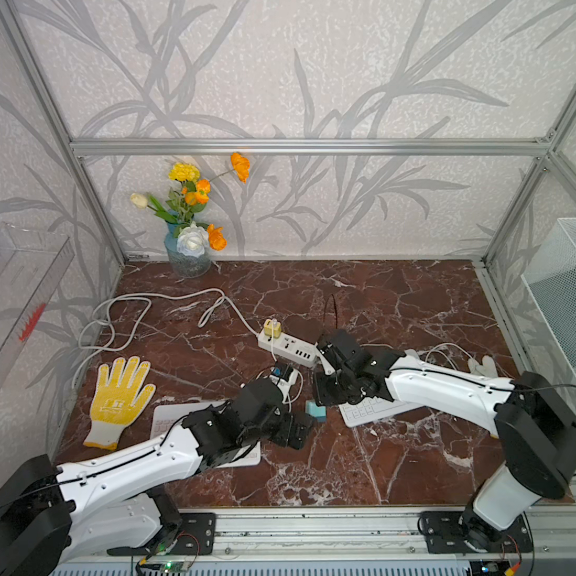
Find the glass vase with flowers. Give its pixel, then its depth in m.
(189, 243), 0.901 m
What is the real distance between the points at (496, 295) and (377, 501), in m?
0.738
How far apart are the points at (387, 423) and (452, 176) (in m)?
0.682
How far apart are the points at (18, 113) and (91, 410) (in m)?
0.672
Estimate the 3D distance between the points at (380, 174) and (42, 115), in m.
0.831
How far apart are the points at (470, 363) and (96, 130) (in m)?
1.106
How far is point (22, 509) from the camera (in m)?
0.453
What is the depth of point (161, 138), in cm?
96.1
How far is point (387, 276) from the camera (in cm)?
119.3
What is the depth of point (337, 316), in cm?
109.2
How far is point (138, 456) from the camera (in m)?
0.503
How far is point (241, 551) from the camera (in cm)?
74.2
